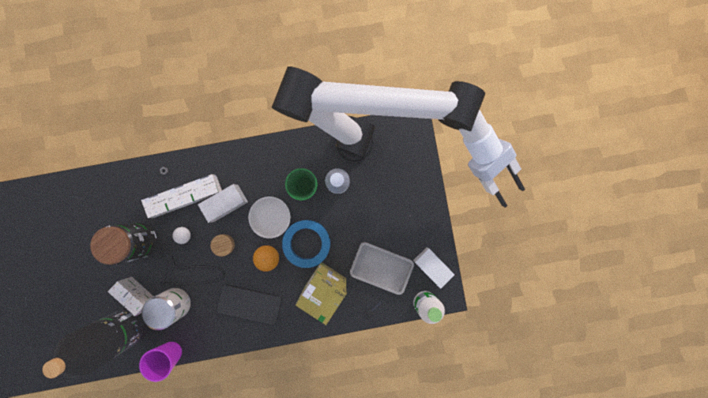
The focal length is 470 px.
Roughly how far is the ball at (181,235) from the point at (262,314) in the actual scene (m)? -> 0.270
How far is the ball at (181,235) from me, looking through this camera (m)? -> 1.096
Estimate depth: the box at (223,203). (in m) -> 1.088
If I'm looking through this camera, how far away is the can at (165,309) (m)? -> 1.023
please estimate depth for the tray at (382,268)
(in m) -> 1.140
